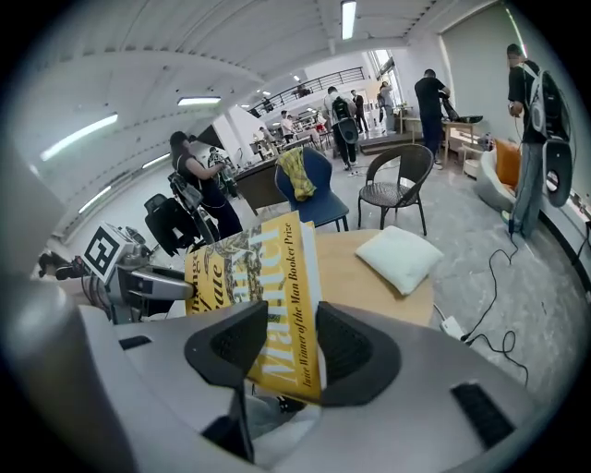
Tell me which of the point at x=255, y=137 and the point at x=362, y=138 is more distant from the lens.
The point at x=255, y=137
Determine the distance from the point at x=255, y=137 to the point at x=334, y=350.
614cm
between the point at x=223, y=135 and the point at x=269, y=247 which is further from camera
The point at x=223, y=135
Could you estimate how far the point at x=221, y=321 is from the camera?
7cm
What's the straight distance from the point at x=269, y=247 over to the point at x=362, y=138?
473cm
